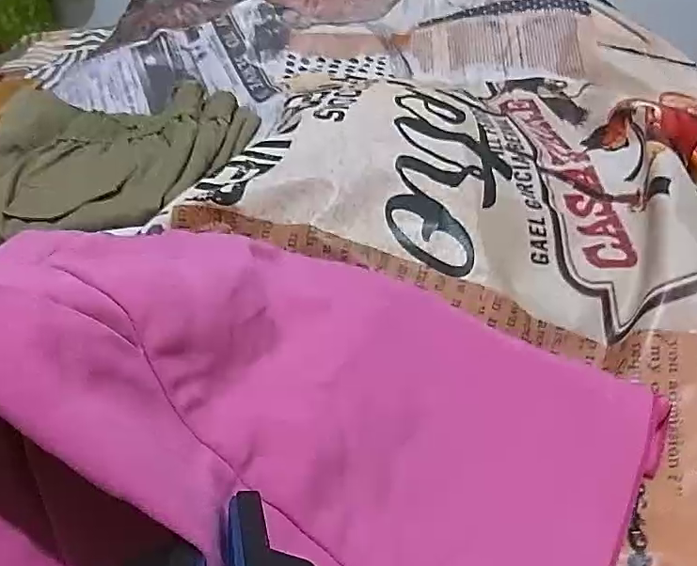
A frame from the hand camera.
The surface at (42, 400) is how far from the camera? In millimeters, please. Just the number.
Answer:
106
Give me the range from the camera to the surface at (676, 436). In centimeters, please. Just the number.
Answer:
26.2
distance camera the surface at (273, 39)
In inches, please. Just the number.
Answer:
26.0
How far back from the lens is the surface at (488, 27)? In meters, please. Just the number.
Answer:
0.592
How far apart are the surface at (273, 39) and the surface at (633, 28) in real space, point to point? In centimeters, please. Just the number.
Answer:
42.8
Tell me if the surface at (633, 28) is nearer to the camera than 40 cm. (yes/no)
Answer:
No
